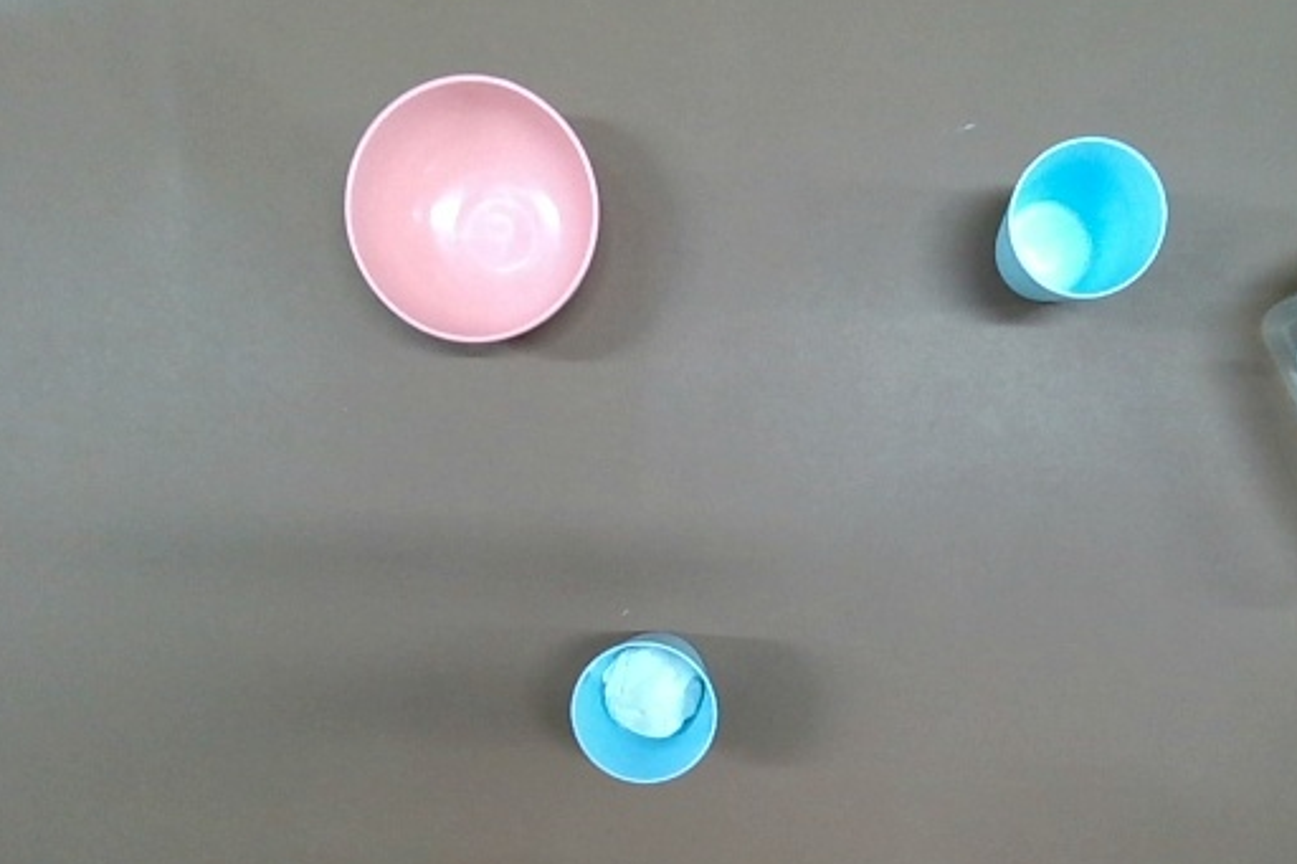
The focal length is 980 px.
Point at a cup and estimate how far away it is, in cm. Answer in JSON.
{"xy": [1088, 214], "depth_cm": 53.3}
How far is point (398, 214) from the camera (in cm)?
53.0
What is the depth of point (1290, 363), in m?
0.536
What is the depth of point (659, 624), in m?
0.587
